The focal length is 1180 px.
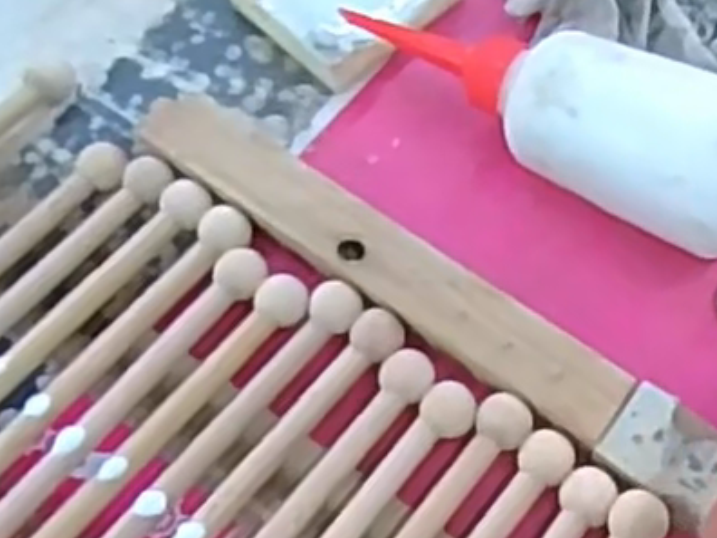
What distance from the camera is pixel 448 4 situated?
491 mm

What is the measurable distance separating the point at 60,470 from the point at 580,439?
173 mm

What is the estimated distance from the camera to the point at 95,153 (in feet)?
1.546

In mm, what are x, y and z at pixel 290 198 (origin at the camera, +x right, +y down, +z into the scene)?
(-23, -26, 439)

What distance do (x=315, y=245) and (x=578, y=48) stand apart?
119 mm

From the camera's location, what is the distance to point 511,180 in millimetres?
460

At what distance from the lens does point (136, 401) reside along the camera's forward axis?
0.430 m

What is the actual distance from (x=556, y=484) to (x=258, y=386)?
110mm

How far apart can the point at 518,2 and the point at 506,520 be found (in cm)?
21.2

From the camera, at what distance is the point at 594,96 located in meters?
0.404

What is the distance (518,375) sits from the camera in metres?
0.404

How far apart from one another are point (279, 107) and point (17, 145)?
102 millimetres

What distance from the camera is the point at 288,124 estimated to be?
48.2 cm

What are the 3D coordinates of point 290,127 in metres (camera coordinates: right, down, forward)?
(-0.025, -0.057, 0.481)

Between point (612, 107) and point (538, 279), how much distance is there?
0.250 ft

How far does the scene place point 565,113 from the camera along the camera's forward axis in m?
0.411

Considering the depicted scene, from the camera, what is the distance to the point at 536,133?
0.421 metres

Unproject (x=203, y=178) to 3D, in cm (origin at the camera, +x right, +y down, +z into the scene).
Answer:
(-5.5, -3.4, 45.3)
